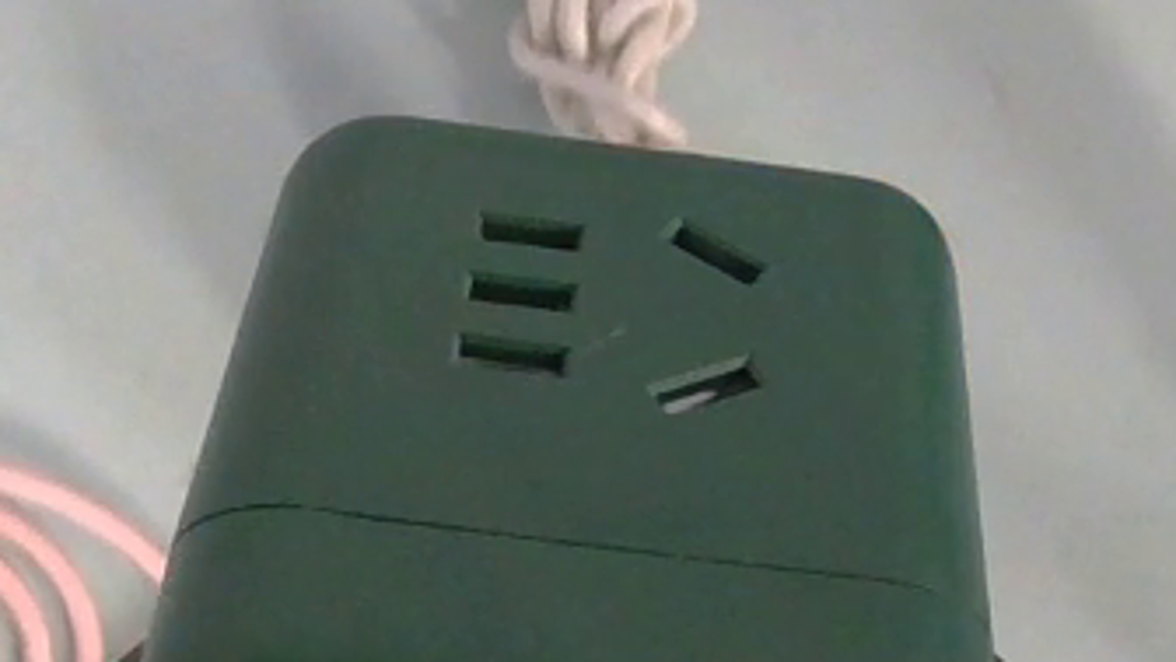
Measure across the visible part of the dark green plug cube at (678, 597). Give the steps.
True size: about 5.5 cm
Endpoints: (177, 539), (987, 634)
Apparent size = sqrt((987 - 177)^2 + (634 - 539)^2) = 816 px
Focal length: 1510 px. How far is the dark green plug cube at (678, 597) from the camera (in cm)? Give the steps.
Distance = focal length * true size / apparent size = 1510 * 5.5 / 816 = 10.2 cm
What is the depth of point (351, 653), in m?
0.094
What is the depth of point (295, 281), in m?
0.113
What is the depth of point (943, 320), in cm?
11.8
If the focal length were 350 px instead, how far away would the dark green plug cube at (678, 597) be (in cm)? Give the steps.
Distance = focal length * true size / apparent size = 350 * 5.5 / 816 = 2.4 cm
